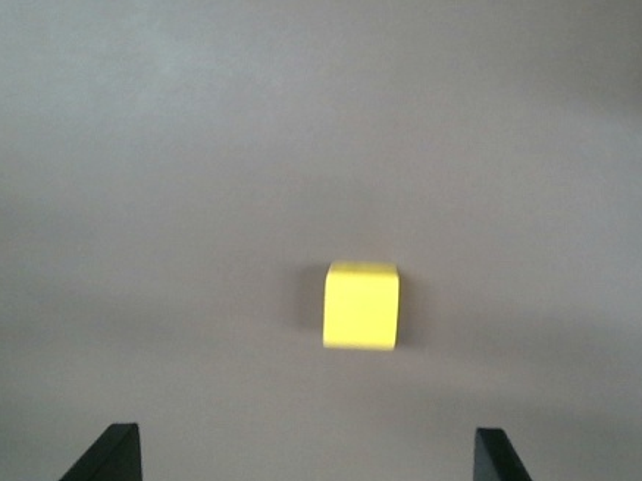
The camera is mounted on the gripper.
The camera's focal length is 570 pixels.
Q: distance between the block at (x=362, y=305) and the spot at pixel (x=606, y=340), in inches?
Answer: 7.6 in
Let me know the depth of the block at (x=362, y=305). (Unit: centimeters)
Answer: 38.7 cm
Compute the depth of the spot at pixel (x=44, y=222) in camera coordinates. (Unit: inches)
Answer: 18.1 in
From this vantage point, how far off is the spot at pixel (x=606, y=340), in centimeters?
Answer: 41.7 cm
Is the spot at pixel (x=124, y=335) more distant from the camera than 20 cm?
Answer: yes
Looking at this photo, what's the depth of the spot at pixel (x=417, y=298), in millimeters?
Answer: 431 mm
